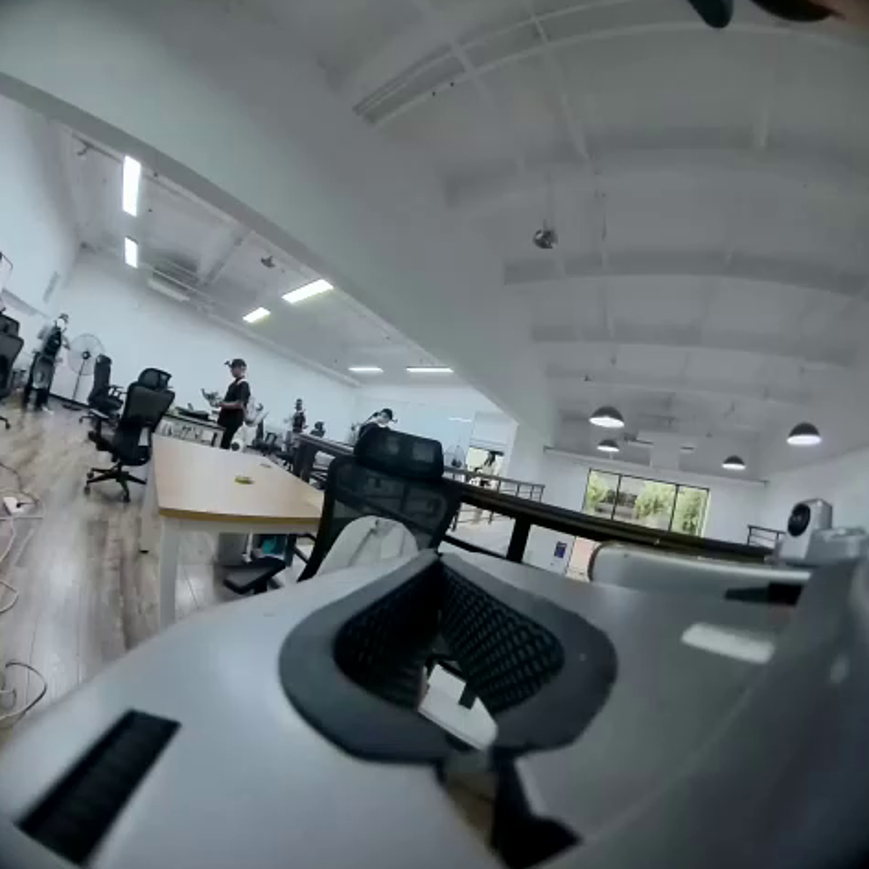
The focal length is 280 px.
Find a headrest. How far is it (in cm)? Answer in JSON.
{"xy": [407, 455], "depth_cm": 109.6}
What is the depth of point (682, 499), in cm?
517.1
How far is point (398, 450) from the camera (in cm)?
110.5
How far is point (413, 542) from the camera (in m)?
0.879
